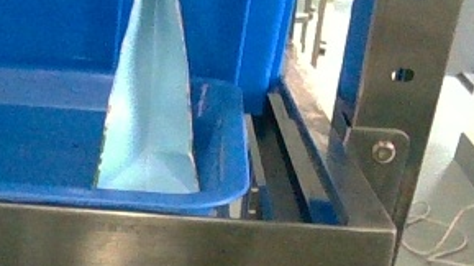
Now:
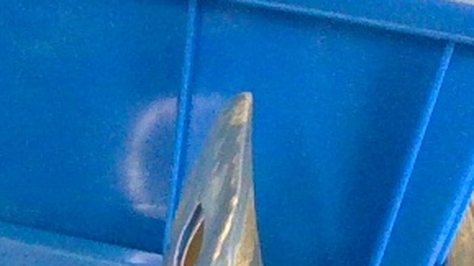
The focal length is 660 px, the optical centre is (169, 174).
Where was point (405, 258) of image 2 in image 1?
[255, 59]
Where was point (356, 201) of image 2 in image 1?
[224, 20]
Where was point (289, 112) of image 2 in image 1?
out of view
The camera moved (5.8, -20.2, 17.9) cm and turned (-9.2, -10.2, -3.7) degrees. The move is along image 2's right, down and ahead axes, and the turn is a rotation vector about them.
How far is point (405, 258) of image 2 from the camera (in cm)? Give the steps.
Same point in image 1: (255, 59)
Lens distortion: small
With the camera's turn undone = (255, 59) rotated by (9.2, 10.2, 3.7) degrees = (397, -52)
Shift in y = -52 - 258 = -310 px
Pixels from centre = -52 - 174 = -226 px
Depth = (focal length * move down - pixels from centre * move ahead) / shift = (660 * (-20.2) - (-226) * 17.9) / (-310) = (-13332 - (-4045.4)) / (-310) = -9286.6 / (-310) = 30.0 cm
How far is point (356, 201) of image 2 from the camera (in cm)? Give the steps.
Same point in image 1: (224, 20)
Lens distortion: small
With the camera's turn undone = (224, 20) rotated by (9.2, 10.2, 3.7) degrees = (366, -97)
Shift in y = -97 - 201 = -298 px
Pixels from centre = -97 - 174 = -271 px
Depth = (focal length * move down - pixels from centre * move ahead) / shift = (660 * (-20.2) - (-271) * 17.9) / (-298) = (-13332 - (-4850.9)) / (-298) = -8481.1 / (-298) = 28.5 cm
